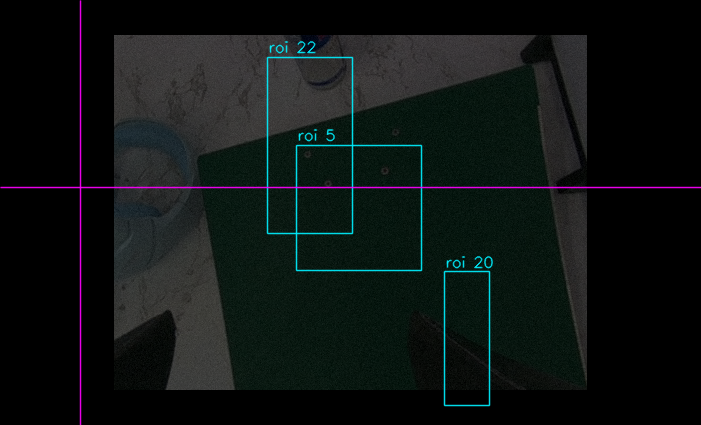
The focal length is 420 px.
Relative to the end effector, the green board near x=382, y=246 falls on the right.
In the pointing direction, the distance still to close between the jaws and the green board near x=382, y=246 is 17.8cm.
